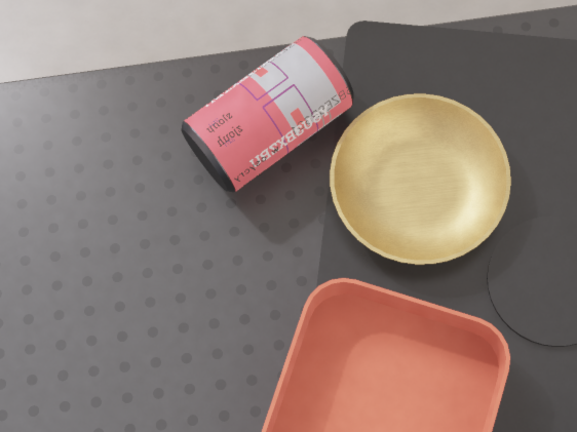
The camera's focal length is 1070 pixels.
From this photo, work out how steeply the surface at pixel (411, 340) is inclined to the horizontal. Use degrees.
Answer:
0 deg.
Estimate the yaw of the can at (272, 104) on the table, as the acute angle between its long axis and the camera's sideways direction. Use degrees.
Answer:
37 deg.
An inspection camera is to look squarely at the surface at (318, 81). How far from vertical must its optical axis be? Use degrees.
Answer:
26 deg.
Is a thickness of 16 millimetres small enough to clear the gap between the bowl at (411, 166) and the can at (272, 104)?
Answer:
Nope.
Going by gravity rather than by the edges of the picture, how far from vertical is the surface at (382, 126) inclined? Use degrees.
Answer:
50 deg.
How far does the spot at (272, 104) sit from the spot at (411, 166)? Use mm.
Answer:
124 millimetres.
